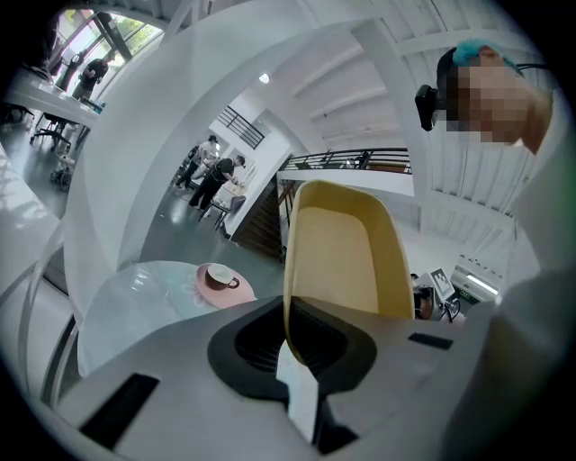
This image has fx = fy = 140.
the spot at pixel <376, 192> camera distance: 2359mm
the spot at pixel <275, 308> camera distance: 85mm
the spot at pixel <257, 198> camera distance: 2338mm
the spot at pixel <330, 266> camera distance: 148mm
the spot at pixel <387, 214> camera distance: 146mm
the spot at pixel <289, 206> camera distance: 4249mm
